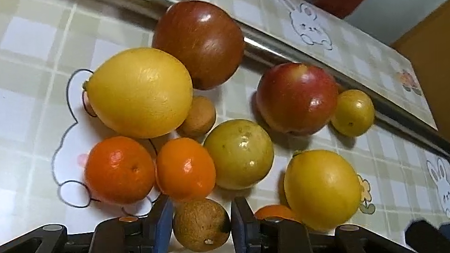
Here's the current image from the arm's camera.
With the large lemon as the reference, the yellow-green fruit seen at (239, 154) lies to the right in the picture.
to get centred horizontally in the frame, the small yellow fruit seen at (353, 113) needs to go left.
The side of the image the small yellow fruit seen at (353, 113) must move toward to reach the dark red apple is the left.
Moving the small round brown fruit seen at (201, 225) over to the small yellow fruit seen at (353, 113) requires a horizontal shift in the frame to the right.
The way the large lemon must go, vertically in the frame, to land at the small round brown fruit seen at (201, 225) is down.
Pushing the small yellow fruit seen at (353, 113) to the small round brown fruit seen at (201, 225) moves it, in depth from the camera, closer
